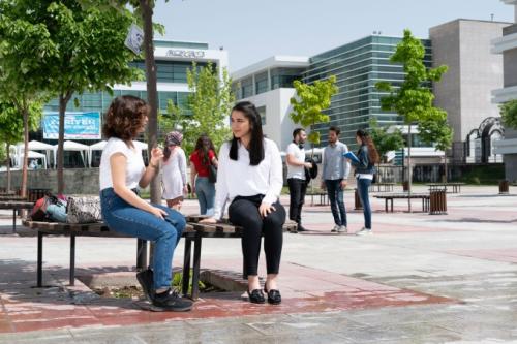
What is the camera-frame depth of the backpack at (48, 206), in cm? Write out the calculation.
Opposite edges: (30, 215), (67, 215)
Real span parallel to the image plane: about 29.8 cm
Span in the image = 67 - 30 = 37 px
Focal length: about 740 px
Depth = focal length * real span / span in the image = 740 * 29.8 / 37 = 596.0 cm
